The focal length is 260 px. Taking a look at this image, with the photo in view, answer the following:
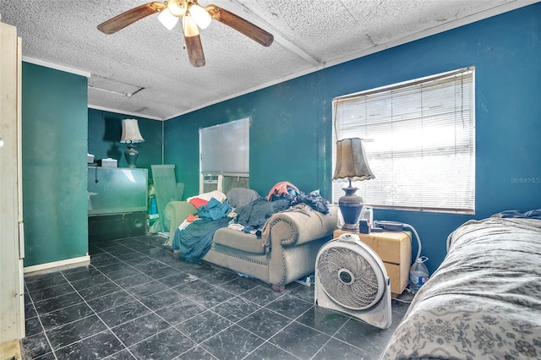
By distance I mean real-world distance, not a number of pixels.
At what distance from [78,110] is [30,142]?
0.64 m

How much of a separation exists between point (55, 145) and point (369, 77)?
373cm

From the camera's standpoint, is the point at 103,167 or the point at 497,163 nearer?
the point at 497,163

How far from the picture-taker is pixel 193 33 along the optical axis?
1845 millimetres

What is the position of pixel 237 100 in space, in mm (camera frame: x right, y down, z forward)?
(-521, -1279, 4242)

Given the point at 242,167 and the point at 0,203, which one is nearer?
the point at 0,203

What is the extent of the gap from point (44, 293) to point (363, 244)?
9.18ft

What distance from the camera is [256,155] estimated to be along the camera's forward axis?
3975mm

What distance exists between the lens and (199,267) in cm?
307

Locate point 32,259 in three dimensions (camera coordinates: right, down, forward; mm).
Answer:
(-2713, 901, 3021)

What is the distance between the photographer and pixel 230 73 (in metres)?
3.47

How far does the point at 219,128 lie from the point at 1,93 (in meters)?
3.18

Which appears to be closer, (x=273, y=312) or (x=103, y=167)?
(x=273, y=312)

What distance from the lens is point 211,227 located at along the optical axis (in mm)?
3199

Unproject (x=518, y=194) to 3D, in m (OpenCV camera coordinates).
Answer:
(1.90, 0.11, 2.03)

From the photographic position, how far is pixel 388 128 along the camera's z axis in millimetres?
2705

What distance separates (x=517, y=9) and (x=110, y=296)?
404cm

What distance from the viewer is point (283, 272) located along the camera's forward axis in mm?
2357

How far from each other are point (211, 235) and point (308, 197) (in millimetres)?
1225

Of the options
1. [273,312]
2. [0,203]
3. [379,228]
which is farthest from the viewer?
[379,228]

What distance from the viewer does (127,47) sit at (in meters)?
2.76

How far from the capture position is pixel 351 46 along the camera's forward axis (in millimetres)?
2764

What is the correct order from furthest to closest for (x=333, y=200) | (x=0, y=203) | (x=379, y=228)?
(x=333, y=200) → (x=379, y=228) → (x=0, y=203)
